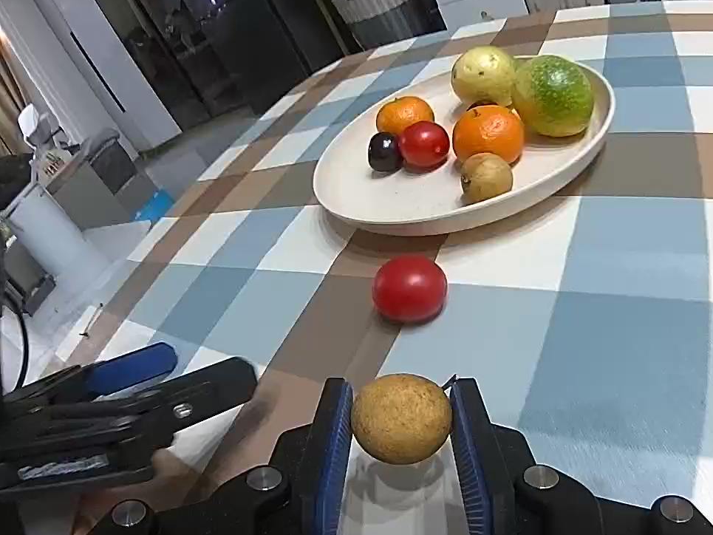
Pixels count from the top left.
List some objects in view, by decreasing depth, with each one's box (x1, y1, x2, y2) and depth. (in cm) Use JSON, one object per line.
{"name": "orange tangerine", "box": [376, 95, 434, 136], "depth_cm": 30.0}
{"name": "dark purple grape", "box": [368, 132, 403, 174], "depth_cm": 29.3}
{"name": "white plate", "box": [313, 64, 615, 236], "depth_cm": 27.3}
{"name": "red cherry tomato", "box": [398, 121, 450, 170], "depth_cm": 27.2}
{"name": "orange tangerine", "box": [452, 104, 525, 164], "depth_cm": 23.7}
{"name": "green orange citrus fruit", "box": [512, 55, 594, 137], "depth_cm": 22.8}
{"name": "red cherry tomato", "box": [372, 255, 447, 322], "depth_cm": 19.0}

